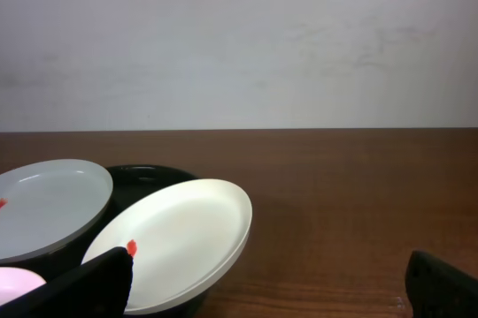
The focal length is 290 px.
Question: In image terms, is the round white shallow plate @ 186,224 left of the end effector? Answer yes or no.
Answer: yes

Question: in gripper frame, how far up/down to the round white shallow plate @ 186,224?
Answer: The gripper should go 15.3cm down.

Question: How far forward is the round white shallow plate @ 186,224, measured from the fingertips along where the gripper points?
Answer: 21.8cm more.

